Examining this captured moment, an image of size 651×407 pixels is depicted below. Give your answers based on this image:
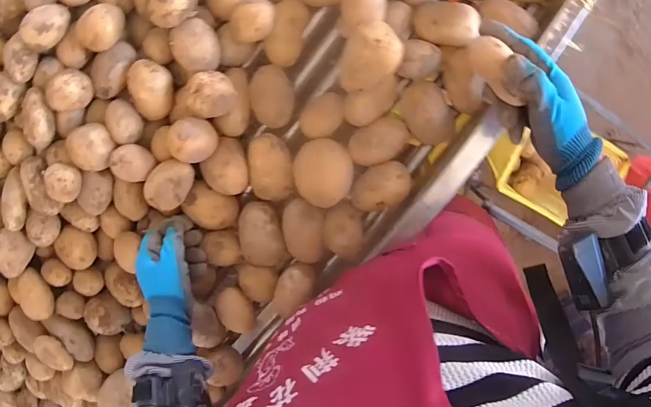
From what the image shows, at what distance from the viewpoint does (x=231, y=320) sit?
0.542m

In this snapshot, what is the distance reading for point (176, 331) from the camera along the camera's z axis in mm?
448

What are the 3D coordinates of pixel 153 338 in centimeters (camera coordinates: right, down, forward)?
(-19.4, 16.0, 43.8)

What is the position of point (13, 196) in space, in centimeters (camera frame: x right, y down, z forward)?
(-41.1, 1.3, 44.6)

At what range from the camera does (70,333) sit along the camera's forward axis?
1.706 feet

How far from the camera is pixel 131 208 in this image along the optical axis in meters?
0.493

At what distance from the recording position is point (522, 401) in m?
0.206

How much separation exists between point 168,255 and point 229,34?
0.266 m

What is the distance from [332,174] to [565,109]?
251mm

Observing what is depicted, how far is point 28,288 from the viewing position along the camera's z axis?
0.473m

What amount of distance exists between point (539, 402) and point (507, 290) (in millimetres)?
199

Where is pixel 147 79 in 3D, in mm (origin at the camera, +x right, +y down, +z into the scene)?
(-202, -131, 429)

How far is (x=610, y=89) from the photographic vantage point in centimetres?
110.8

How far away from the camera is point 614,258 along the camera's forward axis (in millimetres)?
305

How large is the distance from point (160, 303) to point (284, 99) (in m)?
0.277

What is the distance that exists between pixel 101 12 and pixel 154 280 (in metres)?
0.312

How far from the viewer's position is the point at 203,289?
543 mm
